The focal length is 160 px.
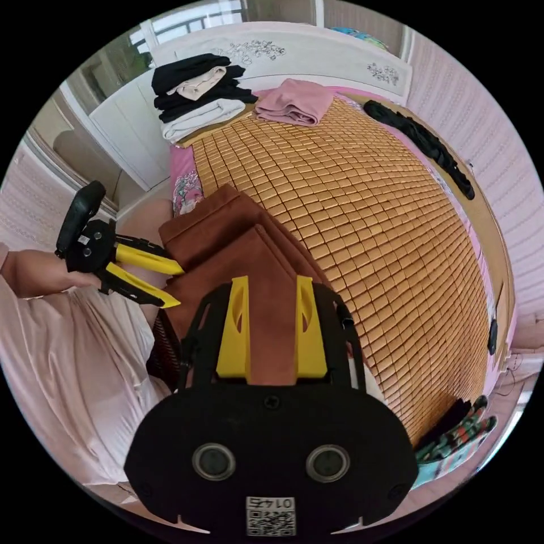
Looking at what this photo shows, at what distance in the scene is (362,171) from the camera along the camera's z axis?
0.30m

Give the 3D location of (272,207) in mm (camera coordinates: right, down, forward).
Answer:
(-2, -135, 284)

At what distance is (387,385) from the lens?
0.21 meters

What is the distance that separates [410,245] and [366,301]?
0.18 meters

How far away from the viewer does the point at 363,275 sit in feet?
0.85

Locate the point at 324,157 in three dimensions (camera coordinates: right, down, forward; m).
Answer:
(0.127, -0.300, 0.315)

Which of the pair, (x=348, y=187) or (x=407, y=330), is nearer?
(x=407, y=330)

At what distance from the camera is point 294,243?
0.26 m

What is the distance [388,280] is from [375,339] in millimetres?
112

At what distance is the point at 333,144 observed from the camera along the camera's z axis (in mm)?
330

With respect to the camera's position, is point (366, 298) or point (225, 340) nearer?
point (225, 340)

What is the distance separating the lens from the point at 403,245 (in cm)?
27.2

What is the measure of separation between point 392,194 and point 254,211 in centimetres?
34.9

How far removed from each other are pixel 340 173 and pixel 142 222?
1.518ft

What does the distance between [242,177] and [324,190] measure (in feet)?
0.59

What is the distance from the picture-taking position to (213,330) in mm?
76

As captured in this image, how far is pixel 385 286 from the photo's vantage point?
0.25 m

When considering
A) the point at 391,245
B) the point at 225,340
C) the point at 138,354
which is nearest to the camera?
the point at 225,340

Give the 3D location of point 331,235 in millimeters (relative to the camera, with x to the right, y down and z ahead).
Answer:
(105, -79, 271)

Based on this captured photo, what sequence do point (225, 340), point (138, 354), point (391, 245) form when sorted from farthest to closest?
1. point (391, 245)
2. point (138, 354)
3. point (225, 340)

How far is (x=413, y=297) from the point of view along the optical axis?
24.9 cm

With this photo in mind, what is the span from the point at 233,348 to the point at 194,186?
383 mm
